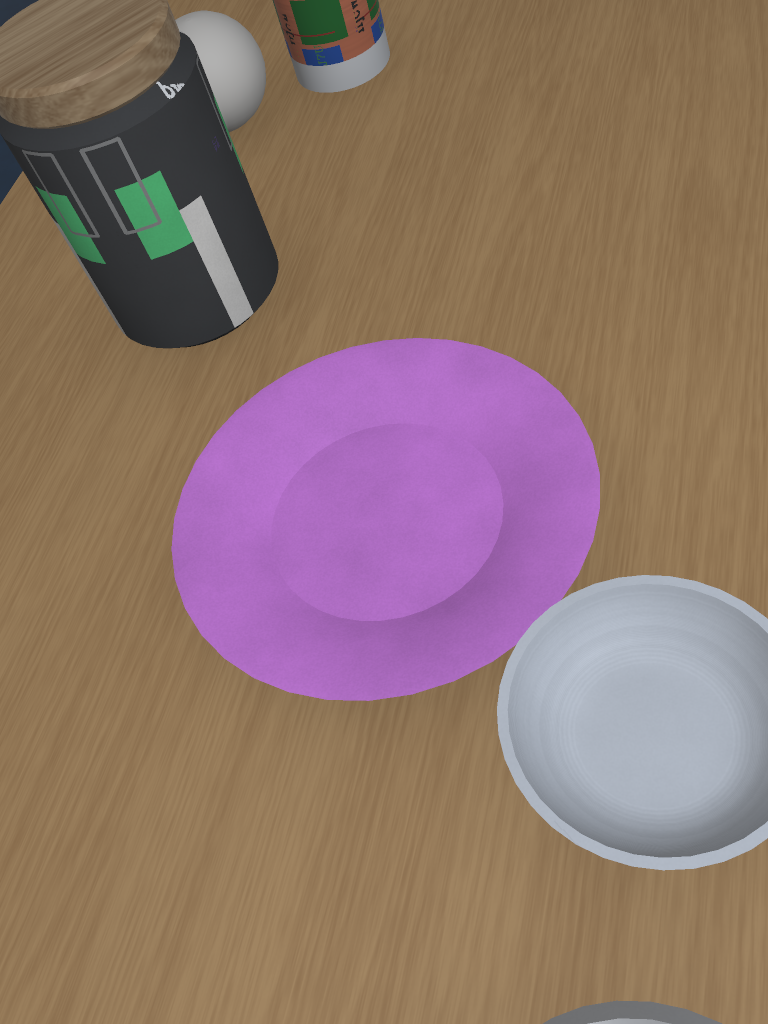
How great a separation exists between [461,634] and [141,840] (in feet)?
0.376

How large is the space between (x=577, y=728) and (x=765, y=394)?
0.140m

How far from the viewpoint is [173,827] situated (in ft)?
0.959

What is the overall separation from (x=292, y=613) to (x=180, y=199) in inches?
6.25

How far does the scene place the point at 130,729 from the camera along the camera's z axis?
1.033ft

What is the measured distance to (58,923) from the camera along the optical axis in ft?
0.929

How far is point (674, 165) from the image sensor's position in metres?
0.412

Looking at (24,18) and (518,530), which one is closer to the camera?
(518,530)

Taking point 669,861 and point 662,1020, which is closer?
point 662,1020

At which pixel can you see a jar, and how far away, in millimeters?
(135, 166), 338 millimeters

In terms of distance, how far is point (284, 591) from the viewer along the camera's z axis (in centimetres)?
32.6

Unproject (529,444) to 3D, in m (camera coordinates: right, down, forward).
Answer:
(0.050, -0.023, 0.331)

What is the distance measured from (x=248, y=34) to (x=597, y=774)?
387 millimetres

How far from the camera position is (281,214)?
453mm

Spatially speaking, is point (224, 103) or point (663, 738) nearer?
point (663, 738)

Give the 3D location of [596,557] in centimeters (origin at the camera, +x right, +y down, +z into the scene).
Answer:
(6.9, 1.5, 31.3)

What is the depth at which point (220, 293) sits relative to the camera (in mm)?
391

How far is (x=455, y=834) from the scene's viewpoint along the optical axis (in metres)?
0.273
